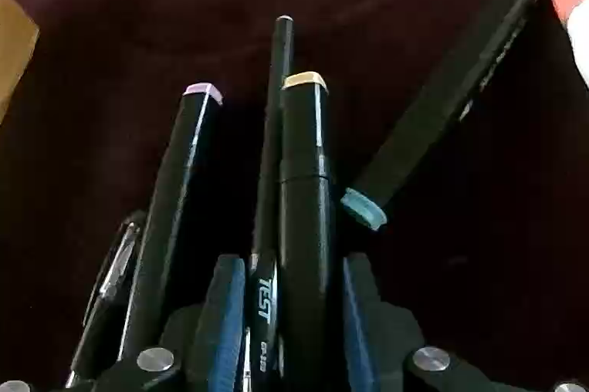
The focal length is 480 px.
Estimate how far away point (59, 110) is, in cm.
22.6
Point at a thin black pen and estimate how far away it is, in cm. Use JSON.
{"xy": [279, 92], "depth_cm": 15.3}
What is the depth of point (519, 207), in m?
0.12
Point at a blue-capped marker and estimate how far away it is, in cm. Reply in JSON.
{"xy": [468, 62], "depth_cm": 13.5}
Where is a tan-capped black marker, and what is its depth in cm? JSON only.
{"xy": [306, 231], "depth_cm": 11.8}
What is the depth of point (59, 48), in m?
0.26
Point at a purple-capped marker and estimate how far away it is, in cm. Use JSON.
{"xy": [178, 193], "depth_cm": 14.4}
